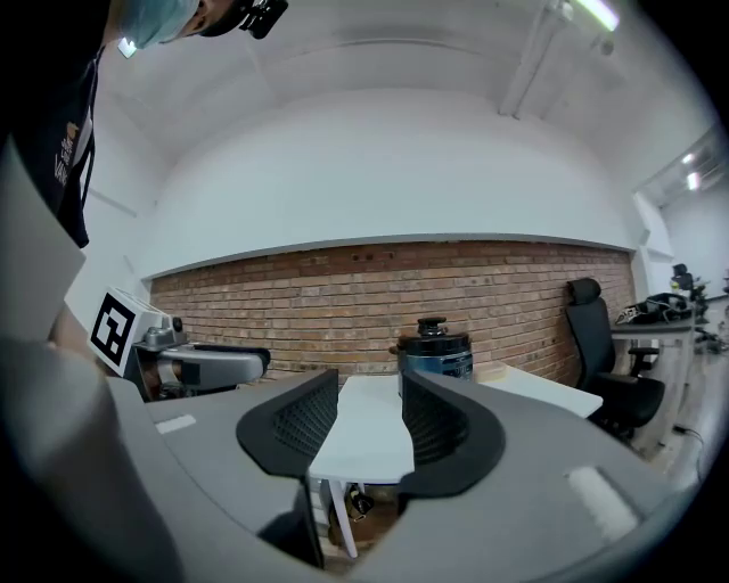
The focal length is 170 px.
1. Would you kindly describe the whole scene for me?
This is a wide fisheye view of an indoor room with white upper walls and a brick lower wall. A white table with a dark blue, black-topped container stands ahead of the gripper, and there is an office chair near a cluttered desk on the right. A person wearing a face mask is partly visible at the upper left.
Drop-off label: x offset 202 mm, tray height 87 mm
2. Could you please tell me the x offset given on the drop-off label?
The x offset on the label is 202 mm.
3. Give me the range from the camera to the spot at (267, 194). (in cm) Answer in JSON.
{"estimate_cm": 91.2}
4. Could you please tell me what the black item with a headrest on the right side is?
It is an office chair.
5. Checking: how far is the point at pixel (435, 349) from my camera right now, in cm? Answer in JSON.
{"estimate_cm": 45.7}
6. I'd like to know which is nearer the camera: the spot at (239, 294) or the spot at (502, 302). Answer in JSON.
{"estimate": "spot at (502, 302)"}
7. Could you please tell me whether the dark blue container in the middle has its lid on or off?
The container has its black lid on.
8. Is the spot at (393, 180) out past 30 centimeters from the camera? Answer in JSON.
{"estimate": true}
